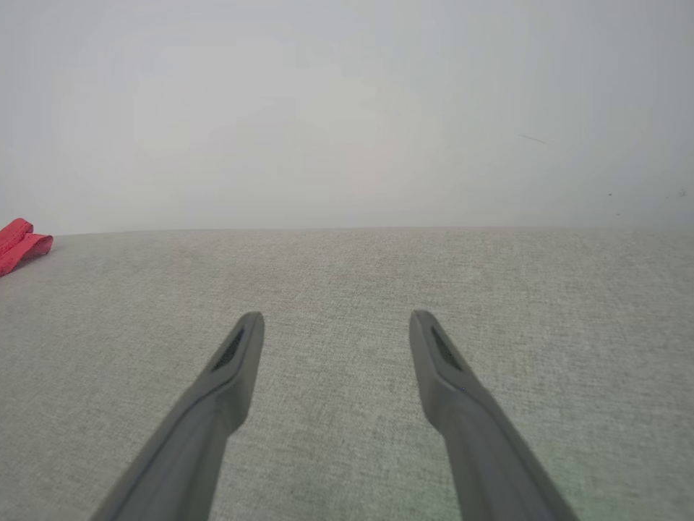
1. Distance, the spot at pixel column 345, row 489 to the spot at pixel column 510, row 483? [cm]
Roughly 9.1 cm
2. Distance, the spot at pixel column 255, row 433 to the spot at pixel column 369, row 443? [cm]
Roughly 5.1 cm
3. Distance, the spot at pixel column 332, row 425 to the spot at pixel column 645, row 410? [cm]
Roughly 12.2 cm
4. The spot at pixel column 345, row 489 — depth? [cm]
Roughly 13.3 cm
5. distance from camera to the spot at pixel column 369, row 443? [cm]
Roughly 14.5 cm
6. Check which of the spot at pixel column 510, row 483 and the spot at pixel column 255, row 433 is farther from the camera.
The spot at pixel column 255, row 433
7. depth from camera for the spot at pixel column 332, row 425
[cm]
Roughly 15.4 cm
